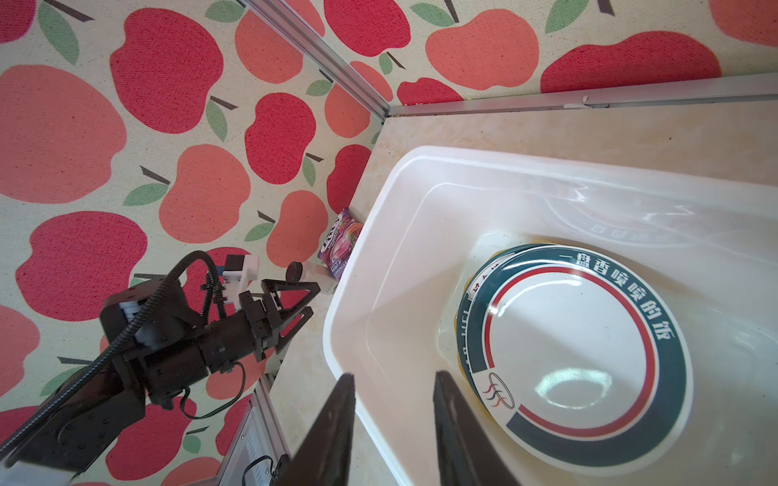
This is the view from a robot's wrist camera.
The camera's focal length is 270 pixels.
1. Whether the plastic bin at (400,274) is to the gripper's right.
yes
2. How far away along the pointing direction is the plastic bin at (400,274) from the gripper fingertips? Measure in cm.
The plastic bin at (400,274): 21.6 cm.
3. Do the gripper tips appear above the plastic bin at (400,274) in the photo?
No.
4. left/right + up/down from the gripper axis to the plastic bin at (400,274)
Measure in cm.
Move 1.0 cm to the right and 10.0 cm down.
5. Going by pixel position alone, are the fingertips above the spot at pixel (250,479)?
Yes.
